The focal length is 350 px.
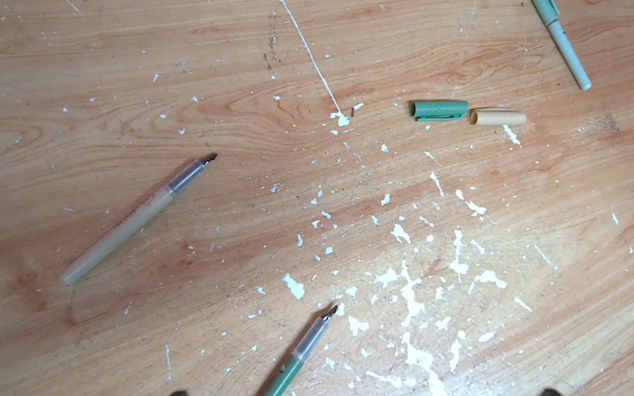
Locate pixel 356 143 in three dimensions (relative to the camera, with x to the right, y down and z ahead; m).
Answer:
(0.036, -0.045, 0.304)

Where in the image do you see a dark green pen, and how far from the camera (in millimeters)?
(271,394), 235 millimeters

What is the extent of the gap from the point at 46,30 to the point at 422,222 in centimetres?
32.3

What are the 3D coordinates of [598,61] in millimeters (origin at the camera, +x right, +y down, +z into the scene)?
(336, -153, 382)

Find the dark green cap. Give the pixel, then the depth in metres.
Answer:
(439, 109), 0.315 metres

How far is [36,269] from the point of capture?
0.246 m

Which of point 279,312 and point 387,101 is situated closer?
point 279,312

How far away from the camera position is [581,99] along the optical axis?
361mm

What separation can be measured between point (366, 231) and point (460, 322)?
4.18 inches

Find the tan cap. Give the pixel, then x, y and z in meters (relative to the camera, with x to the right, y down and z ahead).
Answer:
(498, 117), at (0.179, -0.074, 0.325)

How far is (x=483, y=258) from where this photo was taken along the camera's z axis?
0.959 ft

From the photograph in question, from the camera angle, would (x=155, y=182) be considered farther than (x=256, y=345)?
Yes

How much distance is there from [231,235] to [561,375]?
29.8 cm

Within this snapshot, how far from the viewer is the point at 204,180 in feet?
0.908

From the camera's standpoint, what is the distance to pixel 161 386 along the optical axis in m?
0.236

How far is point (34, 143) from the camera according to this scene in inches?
10.53

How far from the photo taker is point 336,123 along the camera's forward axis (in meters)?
0.306

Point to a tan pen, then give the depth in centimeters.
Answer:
(136, 221), 25.6 centimeters

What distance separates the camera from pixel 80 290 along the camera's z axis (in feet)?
0.807

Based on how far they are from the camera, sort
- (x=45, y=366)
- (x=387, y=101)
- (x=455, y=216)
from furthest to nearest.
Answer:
(x=387, y=101), (x=455, y=216), (x=45, y=366)

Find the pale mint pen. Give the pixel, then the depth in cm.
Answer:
(569,52), 36.8 cm

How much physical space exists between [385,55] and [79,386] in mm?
336
